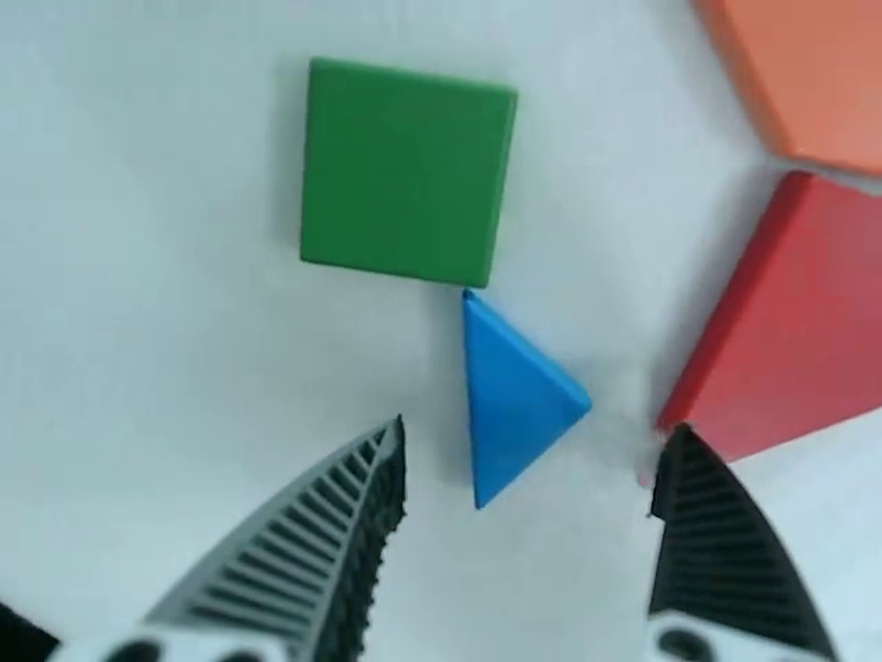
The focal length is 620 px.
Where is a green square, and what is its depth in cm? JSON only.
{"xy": [408, 173], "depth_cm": 10.8}
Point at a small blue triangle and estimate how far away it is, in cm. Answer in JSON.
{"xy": [514, 397], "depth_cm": 12.6}
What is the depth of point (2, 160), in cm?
12.2
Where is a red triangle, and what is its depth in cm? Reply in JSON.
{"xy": [791, 338], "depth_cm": 11.6}
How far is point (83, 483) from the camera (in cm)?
14.5
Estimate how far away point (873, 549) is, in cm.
14.0
